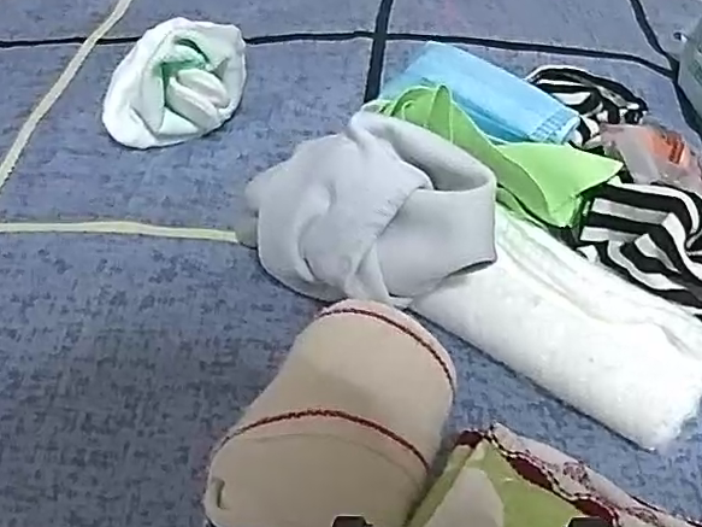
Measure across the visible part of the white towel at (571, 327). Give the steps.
True span ≈ 4.3 cm
Edge pixels: (538, 385), (606, 269)
Span in pixels = √((606 − 538)² + (385 − 269)²) = 134 px
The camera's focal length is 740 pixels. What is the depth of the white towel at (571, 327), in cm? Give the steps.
Depth = focal length × true span / span in pixels = 740 × 4.3 / 134 = 23.7 cm
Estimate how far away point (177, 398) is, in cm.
21.7
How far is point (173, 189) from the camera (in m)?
0.28
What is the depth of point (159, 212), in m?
0.27
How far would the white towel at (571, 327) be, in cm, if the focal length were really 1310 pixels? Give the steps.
Depth = focal length × true span / span in pixels = 1310 × 4.3 / 134 = 42.0 cm
